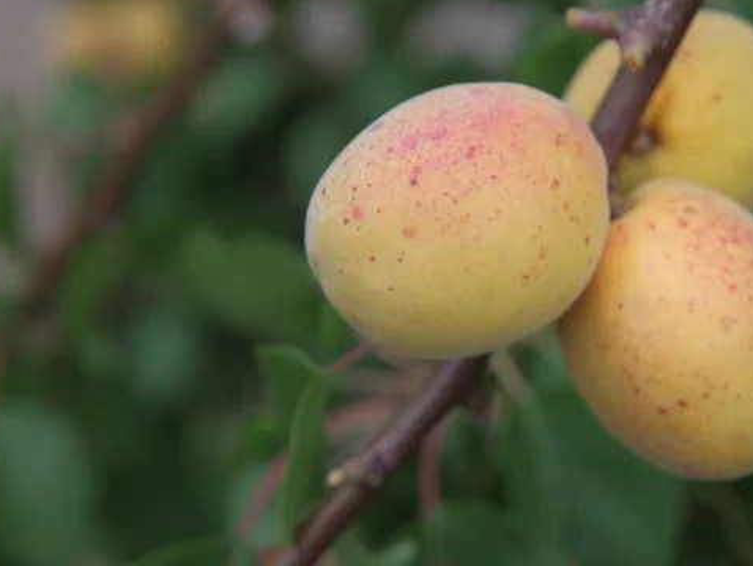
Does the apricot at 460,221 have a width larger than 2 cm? yes
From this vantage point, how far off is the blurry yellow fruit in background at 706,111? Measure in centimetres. approx. 30.0 cm
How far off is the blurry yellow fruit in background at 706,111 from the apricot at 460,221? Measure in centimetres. approx. 5.8 cm
